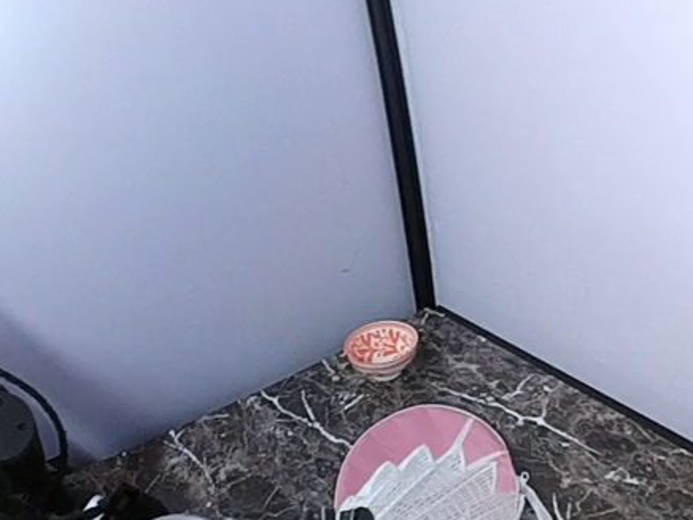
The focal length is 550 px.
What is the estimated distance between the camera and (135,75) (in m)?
0.69

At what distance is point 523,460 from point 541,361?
0.768 feet

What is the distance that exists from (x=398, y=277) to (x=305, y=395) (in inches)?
12.44

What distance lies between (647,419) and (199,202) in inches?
28.39

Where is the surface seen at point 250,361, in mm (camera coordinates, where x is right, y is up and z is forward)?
(-164, -174, 911)

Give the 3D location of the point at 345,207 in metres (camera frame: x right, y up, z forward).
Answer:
(-0.001, 0.090, 0.933)

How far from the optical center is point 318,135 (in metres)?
0.87

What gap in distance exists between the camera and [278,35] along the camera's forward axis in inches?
30.90

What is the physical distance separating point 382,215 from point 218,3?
465 millimetres

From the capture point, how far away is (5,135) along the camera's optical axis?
61.2 centimetres

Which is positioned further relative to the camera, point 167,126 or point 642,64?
point 167,126

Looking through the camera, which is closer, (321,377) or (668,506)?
(668,506)

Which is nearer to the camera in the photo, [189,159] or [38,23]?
[38,23]

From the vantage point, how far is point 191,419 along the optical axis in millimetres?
876

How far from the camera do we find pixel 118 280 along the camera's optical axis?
75.4cm

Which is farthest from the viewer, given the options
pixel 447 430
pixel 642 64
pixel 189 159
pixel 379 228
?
pixel 379 228

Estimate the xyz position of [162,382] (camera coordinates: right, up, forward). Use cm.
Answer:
(-29.6, -19.8, 83.2)

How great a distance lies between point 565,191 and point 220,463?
1.973ft

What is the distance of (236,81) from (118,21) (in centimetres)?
19.9

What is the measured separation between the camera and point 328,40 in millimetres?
830

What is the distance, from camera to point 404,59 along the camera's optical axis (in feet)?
2.87

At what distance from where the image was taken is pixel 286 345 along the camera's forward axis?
941 millimetres

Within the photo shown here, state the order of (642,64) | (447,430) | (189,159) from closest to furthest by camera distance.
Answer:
1. (642,64)
2. (447,430)
3. (189,159)
